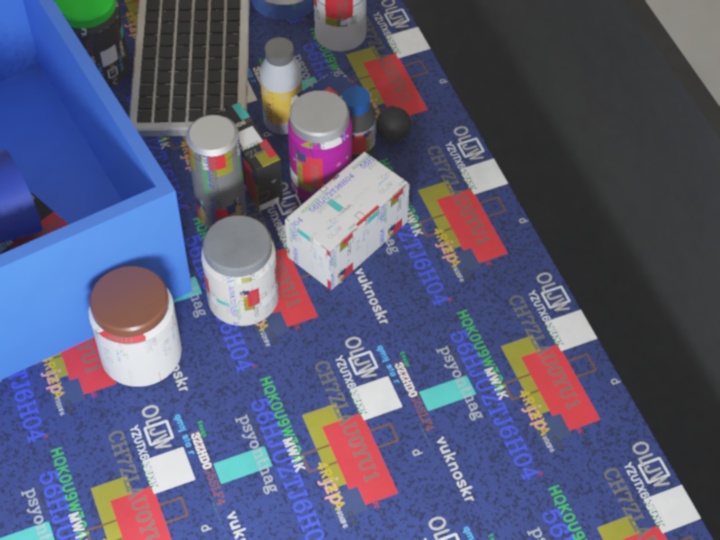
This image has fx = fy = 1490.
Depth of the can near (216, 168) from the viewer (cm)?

149cm

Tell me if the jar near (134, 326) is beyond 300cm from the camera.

no

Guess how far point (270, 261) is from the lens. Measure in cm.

146cm

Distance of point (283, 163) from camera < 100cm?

no

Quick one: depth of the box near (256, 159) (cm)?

155cm

